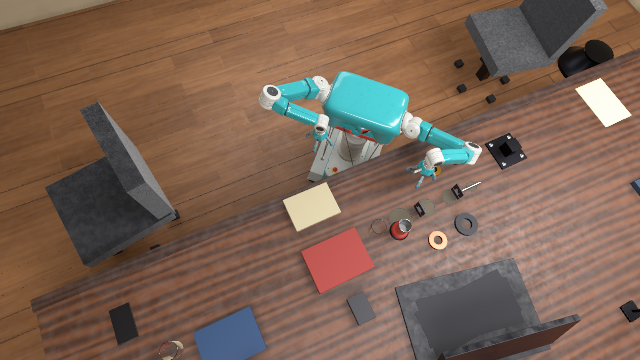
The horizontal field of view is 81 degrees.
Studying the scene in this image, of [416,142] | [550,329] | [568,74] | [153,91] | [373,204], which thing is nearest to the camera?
[550,329]

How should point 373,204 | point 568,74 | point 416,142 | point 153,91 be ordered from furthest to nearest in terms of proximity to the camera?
point 568,74 → point 153,91 → point 416,142 → point 373,204

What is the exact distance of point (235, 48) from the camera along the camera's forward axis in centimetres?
320.8

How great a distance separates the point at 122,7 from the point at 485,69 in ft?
10.321

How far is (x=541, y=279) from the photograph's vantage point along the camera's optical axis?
192.0 cm

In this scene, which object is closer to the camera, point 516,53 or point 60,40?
point 516,53

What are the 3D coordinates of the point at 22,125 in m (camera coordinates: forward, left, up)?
(2.795, 2.212, 0.405)

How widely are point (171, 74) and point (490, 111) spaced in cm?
241.6

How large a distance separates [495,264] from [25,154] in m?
3.185

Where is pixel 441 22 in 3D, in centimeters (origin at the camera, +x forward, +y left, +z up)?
(351.1, -113.5, 147.1)

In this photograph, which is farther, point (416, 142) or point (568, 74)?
point (568, 74)

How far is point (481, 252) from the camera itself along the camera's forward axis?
194.6 centimetres

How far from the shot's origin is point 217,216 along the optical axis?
8.757ft

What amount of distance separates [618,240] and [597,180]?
1.143ft

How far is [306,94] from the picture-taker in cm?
197.1

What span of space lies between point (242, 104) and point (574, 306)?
2533mm

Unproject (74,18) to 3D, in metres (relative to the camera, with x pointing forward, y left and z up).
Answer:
(3.182, 2.078, 1.367)

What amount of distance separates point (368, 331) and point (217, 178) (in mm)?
1584

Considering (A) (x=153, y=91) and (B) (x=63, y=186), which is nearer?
(B) (x=63, y=186)

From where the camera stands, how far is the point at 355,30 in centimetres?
339.0

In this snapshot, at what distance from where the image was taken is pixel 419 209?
2.001 meters

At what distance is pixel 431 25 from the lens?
137.29 inches

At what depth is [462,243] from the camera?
1.955 m
